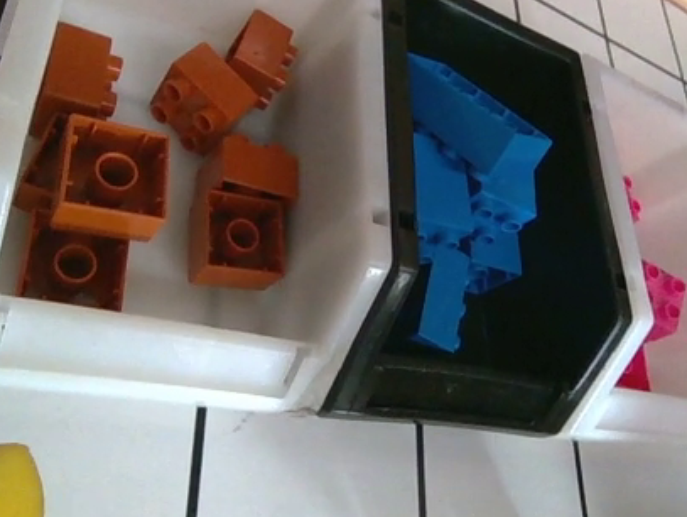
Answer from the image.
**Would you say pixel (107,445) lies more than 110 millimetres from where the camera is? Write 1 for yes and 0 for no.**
1

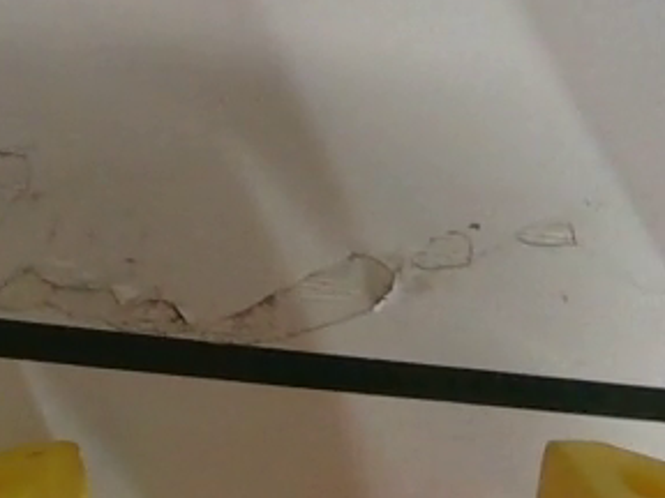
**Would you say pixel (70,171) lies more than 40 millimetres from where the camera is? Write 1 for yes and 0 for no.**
1

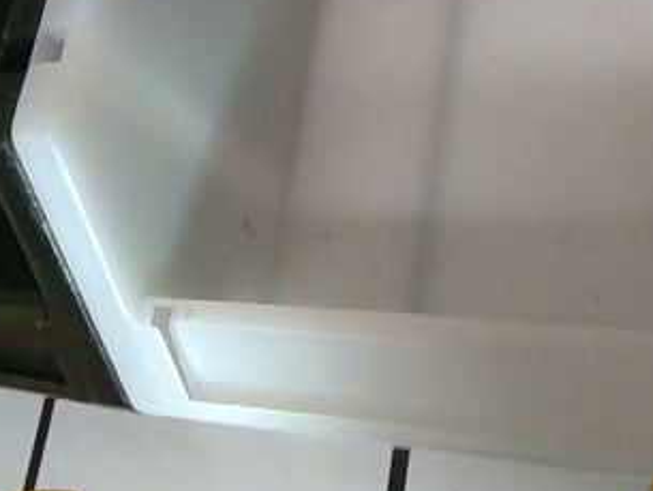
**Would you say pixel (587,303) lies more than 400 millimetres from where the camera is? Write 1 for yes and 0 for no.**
0

